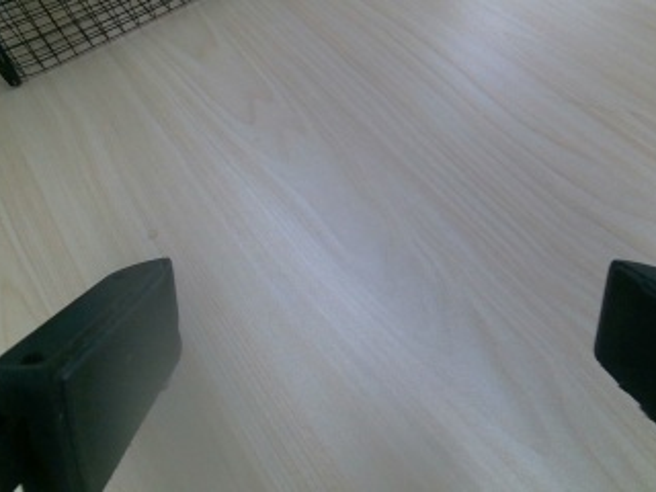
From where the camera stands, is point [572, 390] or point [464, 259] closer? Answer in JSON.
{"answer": "point [572, 390]"}
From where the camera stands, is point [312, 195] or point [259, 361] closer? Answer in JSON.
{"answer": "point [259, 361]"}
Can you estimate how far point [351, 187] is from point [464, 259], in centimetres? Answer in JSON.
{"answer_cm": 7.5}
